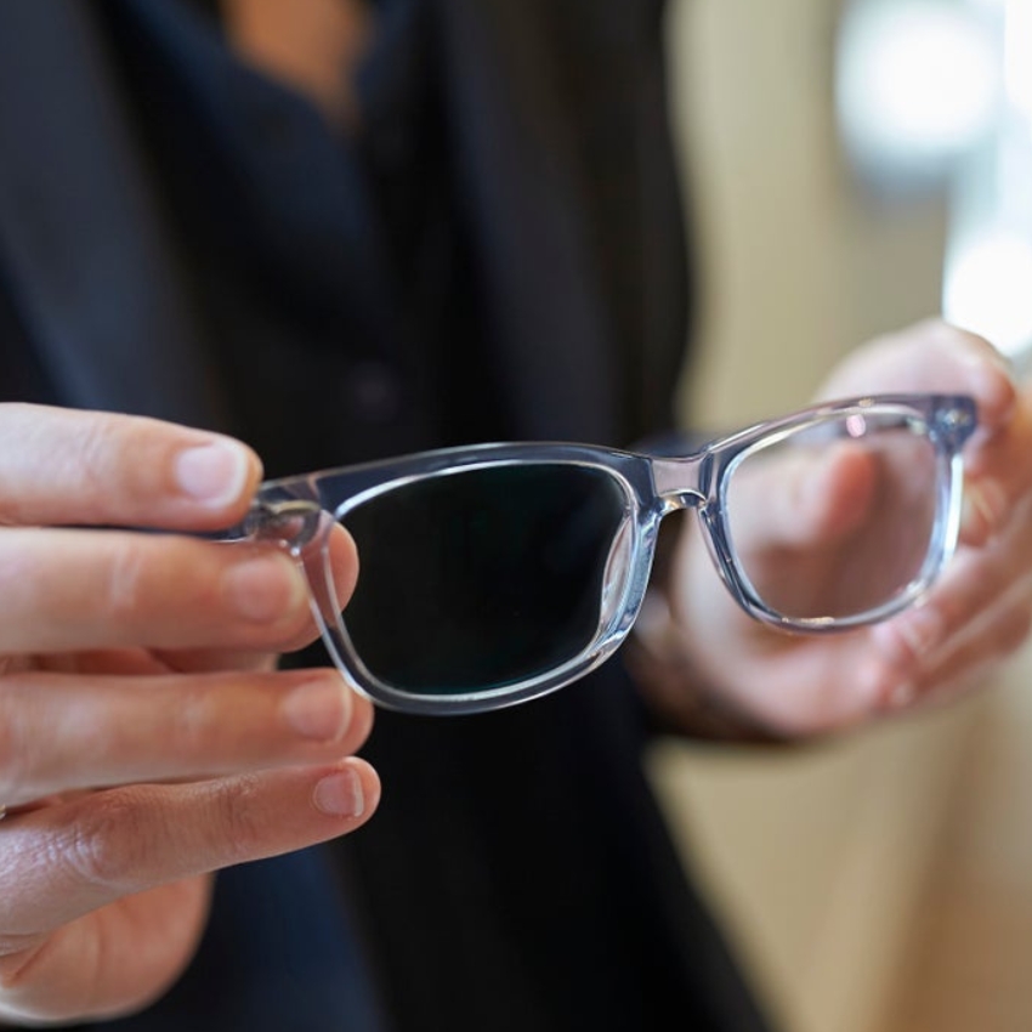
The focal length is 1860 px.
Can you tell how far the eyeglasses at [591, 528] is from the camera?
31.4 cm
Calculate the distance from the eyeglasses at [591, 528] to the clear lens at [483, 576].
2.0 cm
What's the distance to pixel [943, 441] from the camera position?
33.6 cm
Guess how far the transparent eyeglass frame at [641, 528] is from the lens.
30.3 cm
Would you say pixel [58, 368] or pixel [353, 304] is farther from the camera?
pixel [353, 304]
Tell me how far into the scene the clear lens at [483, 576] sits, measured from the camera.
31.6 cm
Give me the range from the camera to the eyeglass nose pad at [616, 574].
30.5 cm
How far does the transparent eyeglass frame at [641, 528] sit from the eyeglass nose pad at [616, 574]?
0.9 cm
